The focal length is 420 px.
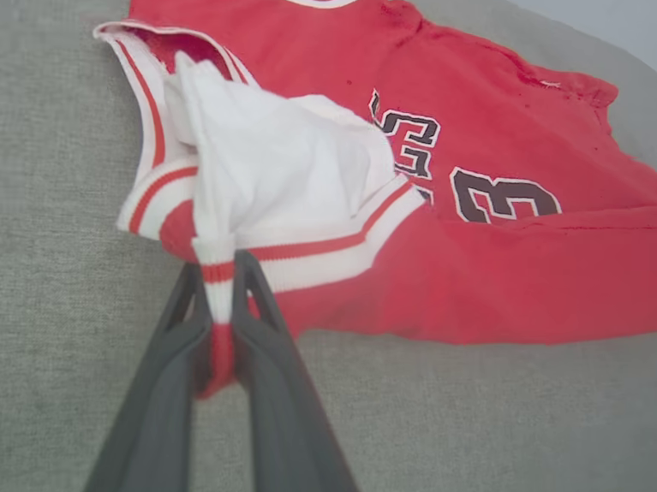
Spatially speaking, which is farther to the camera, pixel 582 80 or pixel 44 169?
pixel 582 80

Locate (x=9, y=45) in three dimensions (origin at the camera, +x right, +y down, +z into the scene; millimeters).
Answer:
(-160, -103, 181)

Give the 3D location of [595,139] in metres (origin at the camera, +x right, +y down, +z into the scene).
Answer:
(0.217, -0.088, 0.387)

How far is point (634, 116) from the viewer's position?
48.4 cm

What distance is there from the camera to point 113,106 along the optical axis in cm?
19.7

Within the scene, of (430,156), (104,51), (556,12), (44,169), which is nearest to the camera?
(44,169)

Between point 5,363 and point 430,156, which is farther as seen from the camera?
point 430,156

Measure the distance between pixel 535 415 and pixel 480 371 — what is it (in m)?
0.050

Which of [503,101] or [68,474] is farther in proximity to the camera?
[503,101]

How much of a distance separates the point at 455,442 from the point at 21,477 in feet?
0.683

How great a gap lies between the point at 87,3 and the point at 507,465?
0.355 metres

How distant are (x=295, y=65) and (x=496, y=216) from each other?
0.159 m

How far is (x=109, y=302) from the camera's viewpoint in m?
0.168

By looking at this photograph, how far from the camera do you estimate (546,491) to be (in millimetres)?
269

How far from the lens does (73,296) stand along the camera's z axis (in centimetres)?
16.1

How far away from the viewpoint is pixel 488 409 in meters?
0.260

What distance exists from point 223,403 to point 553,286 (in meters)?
0.198

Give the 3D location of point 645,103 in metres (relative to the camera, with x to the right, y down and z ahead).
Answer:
(0.343, -0.157, 0.518)

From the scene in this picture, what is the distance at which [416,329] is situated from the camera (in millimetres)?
219

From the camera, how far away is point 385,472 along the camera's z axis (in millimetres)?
217

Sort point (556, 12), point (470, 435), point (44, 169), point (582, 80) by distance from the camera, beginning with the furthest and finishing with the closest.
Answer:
point (556, 12)
point (582, 80)
point (470, 435)
point (44, 169)

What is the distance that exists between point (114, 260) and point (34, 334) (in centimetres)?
4.4

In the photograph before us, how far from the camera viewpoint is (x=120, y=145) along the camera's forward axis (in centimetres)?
19.2
